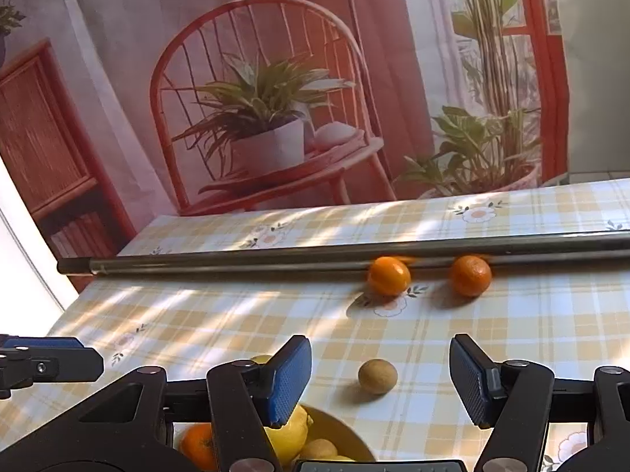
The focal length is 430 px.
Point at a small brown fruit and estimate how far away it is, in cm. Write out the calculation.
Location: (377, 376)
Edge pixels: (363, 363), (390, 391)
Apparent size = sqrt((390 - 363)^2 + (391 - 363)^2) = 39 px
True size: about 2.9 cm
Depth = focal length * true size / apparent size = 430 * 2.9 / 39 = 32.0 cm
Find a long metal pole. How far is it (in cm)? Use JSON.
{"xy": [514, 246], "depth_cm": 38.0}
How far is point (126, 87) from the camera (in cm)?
62.8
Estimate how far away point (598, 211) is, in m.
0.43
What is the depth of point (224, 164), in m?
0.77
